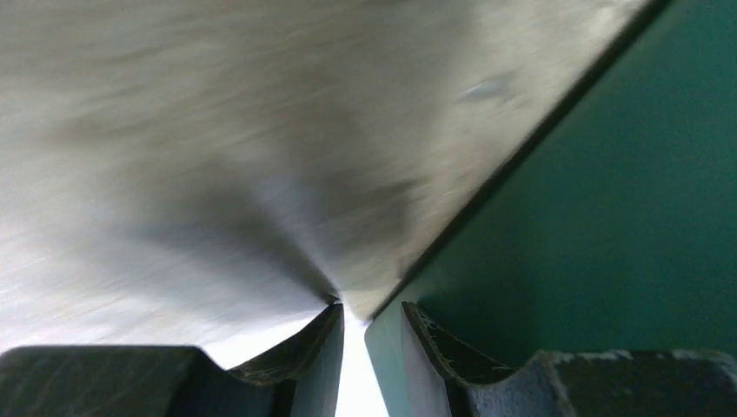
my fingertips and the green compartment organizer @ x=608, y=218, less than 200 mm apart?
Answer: Yes
